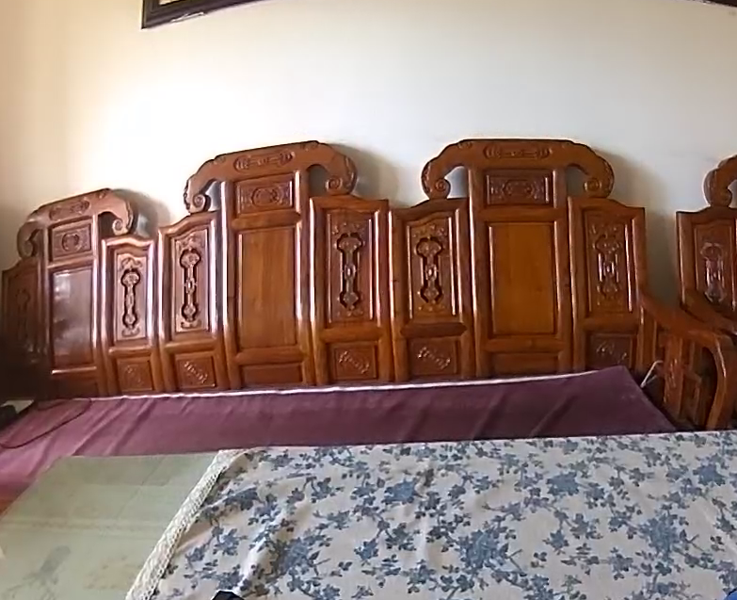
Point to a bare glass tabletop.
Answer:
(18, 590)

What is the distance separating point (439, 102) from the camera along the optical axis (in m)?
1.580

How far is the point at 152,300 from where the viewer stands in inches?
67.47

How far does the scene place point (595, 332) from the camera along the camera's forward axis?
149.2cm

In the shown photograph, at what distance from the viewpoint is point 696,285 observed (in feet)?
4.762

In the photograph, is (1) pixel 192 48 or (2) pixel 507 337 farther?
(1) pixel 192 48

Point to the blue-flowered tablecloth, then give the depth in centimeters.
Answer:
(583, 544), 61.1 centimeters

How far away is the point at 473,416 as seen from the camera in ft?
4.163

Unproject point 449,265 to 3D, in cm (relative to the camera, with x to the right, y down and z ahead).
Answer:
(21.6, -9.6, 156.7)

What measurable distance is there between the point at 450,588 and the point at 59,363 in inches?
65.62

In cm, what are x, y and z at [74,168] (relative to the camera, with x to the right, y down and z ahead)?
(-101.0, -49.2, 177.3)

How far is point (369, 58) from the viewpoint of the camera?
1586 millimetres

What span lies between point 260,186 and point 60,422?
34.98 inches

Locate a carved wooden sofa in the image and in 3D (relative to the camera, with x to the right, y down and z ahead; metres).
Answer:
(347, 316), at (-0.057, 0.043, 1.603)

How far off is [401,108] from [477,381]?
2.617ft

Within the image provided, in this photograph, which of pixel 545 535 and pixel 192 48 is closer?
pixel 545 535

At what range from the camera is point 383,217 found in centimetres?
160.1

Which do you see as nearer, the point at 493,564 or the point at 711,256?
the point at 493,564

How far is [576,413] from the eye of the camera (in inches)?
48.03

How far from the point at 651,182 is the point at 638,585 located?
1298mm
